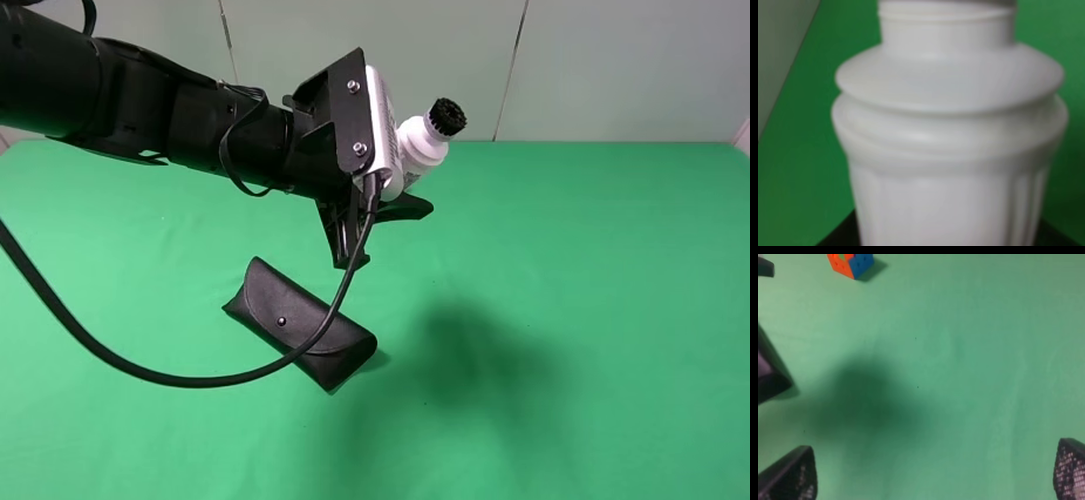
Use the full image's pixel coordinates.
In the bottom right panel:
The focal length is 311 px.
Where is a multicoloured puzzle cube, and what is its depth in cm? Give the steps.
Pixel: (851, 263)
Opposite edges: (831, 266), (870, 266)
Size in pixels = 870 - 831 = 39 px
Real size ≈ 6.9 cm
Depth = focal length · real size / size in pixels = 311 · 6.9 / 39 = 55.0 cm
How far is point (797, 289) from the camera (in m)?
0.56
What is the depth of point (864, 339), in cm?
47.1
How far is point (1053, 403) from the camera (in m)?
0.38
